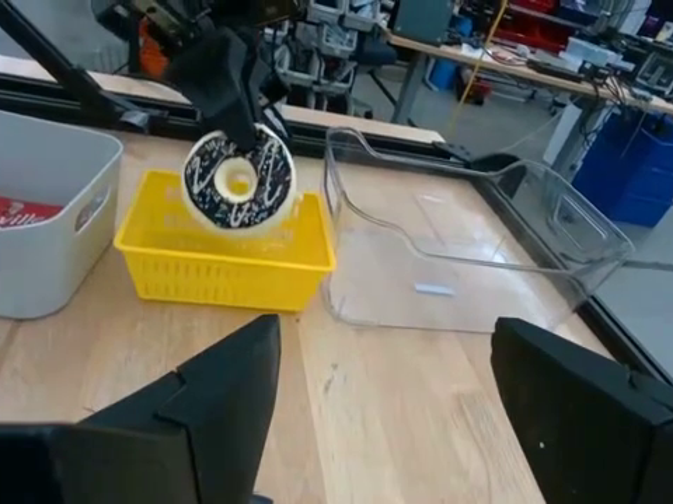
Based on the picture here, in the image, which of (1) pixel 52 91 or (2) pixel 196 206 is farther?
(1) pixel 52 91

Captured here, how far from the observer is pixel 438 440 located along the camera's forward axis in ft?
0.99

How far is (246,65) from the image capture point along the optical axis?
13.20 inches

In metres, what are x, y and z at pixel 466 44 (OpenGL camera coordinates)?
(0.661, 1.059, -2.287)

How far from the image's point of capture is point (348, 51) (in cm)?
205.9

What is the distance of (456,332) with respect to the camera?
1.303 feet

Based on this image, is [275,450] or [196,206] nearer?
[275,450]

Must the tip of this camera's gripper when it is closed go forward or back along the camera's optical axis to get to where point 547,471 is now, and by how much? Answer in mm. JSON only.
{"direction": "back", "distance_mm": 27}

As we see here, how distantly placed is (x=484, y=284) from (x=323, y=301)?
133mm

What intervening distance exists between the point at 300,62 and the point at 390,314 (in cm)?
200.9

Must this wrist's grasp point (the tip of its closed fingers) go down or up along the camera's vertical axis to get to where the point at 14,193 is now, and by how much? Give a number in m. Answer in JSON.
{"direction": "up", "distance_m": 0.067}

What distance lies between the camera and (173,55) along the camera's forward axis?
12.03 inches

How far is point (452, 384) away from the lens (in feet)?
1.13

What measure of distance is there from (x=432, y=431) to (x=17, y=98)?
54.6 cm

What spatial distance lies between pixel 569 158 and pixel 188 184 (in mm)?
3205

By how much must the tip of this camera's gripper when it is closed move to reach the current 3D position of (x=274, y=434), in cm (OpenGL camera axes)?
(-5.0, -9.4, -16.9)

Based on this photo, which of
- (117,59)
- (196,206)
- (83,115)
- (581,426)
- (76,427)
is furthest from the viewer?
(117,59)

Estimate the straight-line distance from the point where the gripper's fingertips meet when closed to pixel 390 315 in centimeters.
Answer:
27.1

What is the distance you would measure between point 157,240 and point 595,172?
333.4 centimetres

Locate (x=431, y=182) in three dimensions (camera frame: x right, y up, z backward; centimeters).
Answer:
(13.4, 9.8, -64.0)

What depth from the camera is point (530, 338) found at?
0.09 meters

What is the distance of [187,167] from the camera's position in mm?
330

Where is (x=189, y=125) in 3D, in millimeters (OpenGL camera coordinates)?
(-179, 155, -555)

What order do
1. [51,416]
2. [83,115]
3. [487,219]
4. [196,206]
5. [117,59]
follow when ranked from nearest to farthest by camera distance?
[51,416] → [196,206] → [83,115] → [487,219] → [117,59]

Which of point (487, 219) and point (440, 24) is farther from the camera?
point (440, 24)

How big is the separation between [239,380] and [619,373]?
63 millimetres

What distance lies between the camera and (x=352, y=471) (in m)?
0.27
